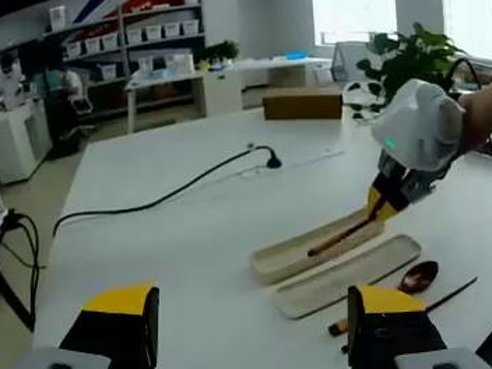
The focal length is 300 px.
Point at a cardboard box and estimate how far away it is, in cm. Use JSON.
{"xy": [304, 101], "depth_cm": 109.8}
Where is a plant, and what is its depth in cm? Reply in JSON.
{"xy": [424, 55], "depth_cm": 92.8}
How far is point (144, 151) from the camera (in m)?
0.914
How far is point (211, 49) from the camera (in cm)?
349.7
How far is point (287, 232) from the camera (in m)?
0.490
